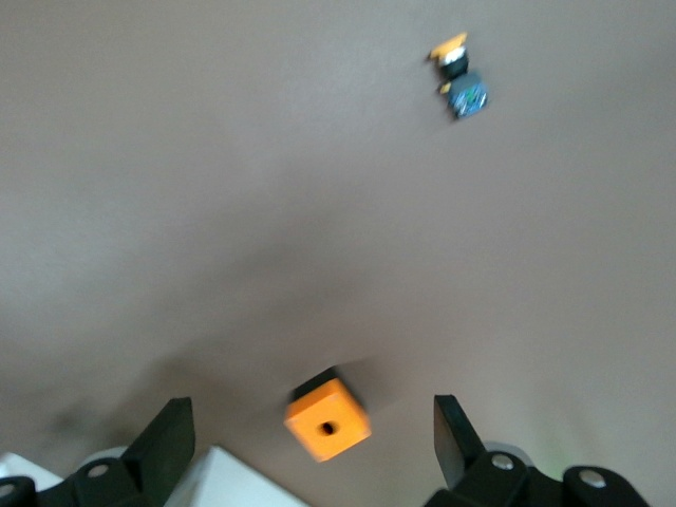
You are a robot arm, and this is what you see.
Of the orange-yellow cap near (x=450, y=47) and the orange box near (x=326, y=419), which sits deeper in the scene?
The orange box

Of the spot at pixel (x=498, y=383) and the spot at pixel (x=315, y=101), which sits deeper in the scene?
The spot at pixel (x=498, y=383)

Of the spot at pixel (x=142, y=357) and the spot at pixel (x=552, y=34), which sits deeper in the scene?
The spot at pixel (x=142, y=357)

Determine whether the spot at pixel (x=520, y=250) is located at a distance greater than 800 millimetres from the camera.
No

Find the distance between the spot at pixel (x=124, y=232) and the camera.
493 millimetres

What's the camera's distance to the spot at pixel (x=242, y=345)?
541 millimetres

Find the real distance, not the image one, between the orange box near (x=326, y=419) and the orange-yellow cap near (x=450, y=47).
444 millimetres

